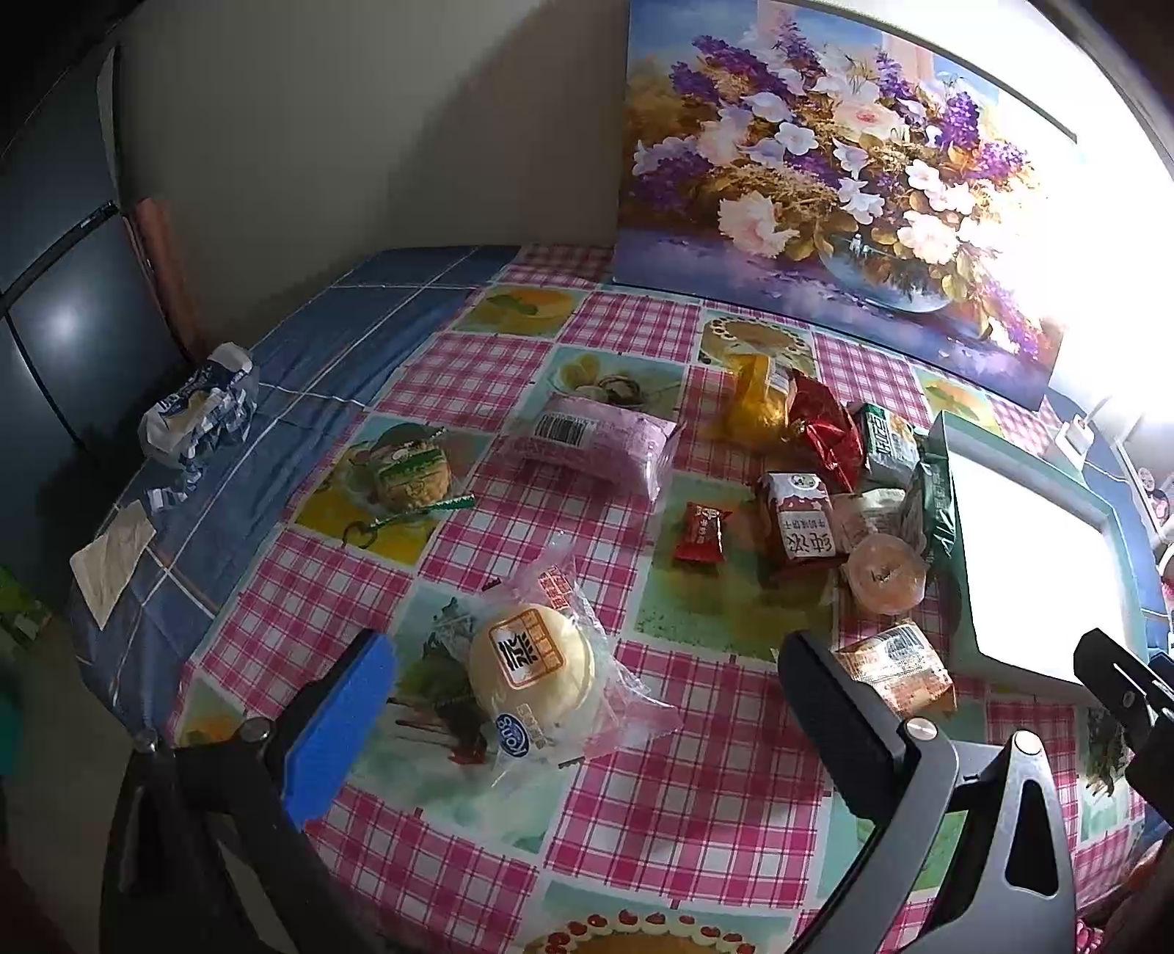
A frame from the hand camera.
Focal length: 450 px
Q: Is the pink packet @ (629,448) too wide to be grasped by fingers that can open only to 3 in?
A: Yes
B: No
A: B
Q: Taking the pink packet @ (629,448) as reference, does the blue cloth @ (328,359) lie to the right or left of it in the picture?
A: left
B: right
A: A
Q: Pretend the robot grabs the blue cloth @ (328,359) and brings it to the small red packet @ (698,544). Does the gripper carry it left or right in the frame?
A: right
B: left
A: A
